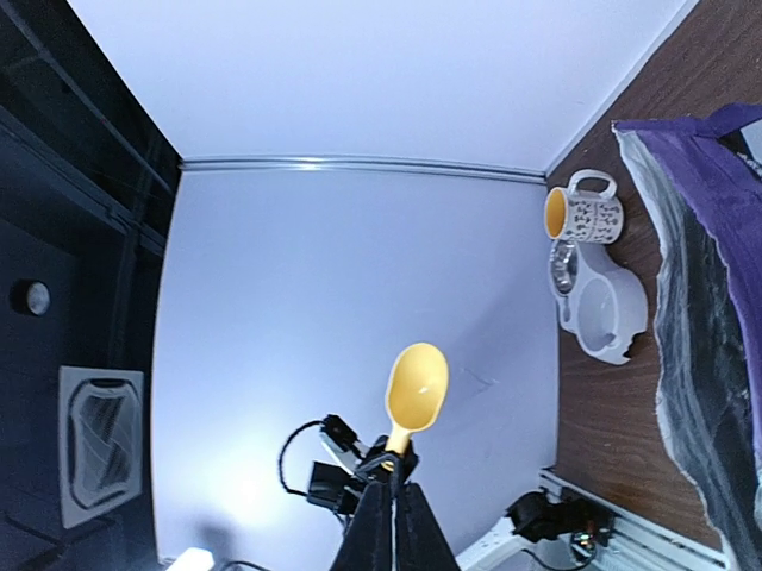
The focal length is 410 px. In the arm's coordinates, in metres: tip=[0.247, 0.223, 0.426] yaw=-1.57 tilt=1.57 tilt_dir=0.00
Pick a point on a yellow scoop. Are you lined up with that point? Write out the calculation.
Yellow scoop: pixel (419, 380)
Where the gripper would land if it went straight down: right of the picture
Gap right in the picture ≈ -0.159 m
Gap up in the picture ≈ 0.263 m
Picture right, in the arm's axes = (cos(yaw), sin(yaw)) = (cos(-1.57), sin(-1.57)) = (0.001, -1.000)
Picture up, in the arm's axes = (-sin(yaw), cos(yaw)) = (1.000, 0.001)
Move = gap right × picture right + gap up × picture up = -0.159 × (0.001, -1.000) + 0.263 × (1.000, 0.001) = (0.263, 0.159) m
Goal = tip + move = (0.247, 0.223) + (0.263, 0.159) = (0.510, 0.382) m
Length of the move = √(0.263² + 0.159²) = 0.307 m
Lined up (within 0.02 m)? 0.307 ≥ 0.02, so no
